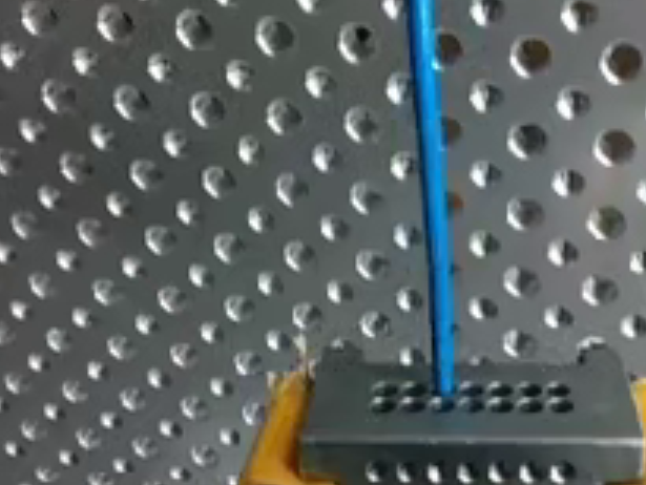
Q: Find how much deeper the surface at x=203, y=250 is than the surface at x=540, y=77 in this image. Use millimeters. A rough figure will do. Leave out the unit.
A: 57
